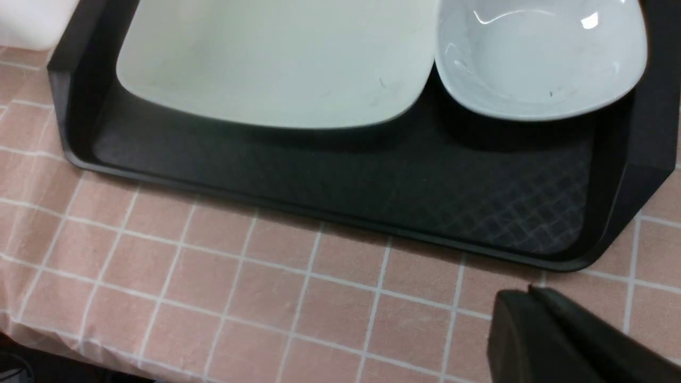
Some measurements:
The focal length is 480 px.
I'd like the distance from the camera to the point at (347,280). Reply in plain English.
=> About 31.9 cm.
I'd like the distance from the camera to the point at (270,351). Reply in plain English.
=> About 31.2 cm.
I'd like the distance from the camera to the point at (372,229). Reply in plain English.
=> About 31.9 cm.
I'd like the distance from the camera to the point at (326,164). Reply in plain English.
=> About 34.3 cm.
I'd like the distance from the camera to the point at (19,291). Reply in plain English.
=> About 34.5 cm.
